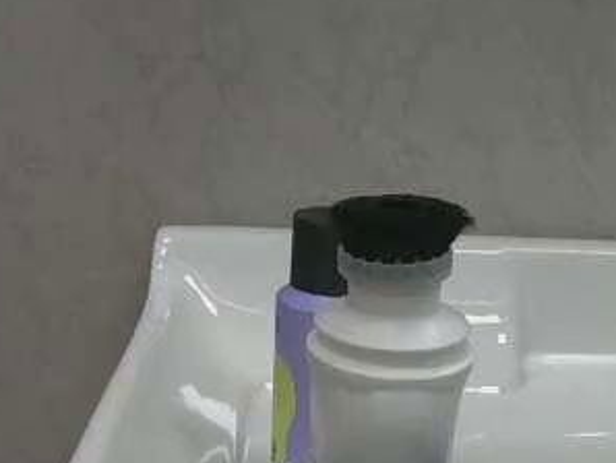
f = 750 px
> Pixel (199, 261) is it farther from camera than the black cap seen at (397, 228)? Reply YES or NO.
YES
